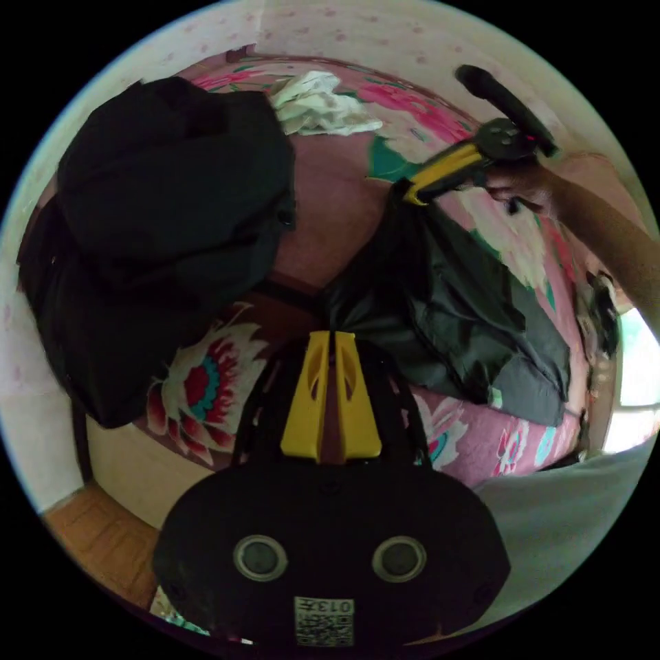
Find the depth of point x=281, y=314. 7.2 in
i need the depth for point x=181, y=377 6.2 in
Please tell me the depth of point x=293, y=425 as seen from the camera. 2.7 in
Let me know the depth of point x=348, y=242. 8.1 in
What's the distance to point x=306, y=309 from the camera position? 7.4 in
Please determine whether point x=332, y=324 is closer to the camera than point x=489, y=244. yep
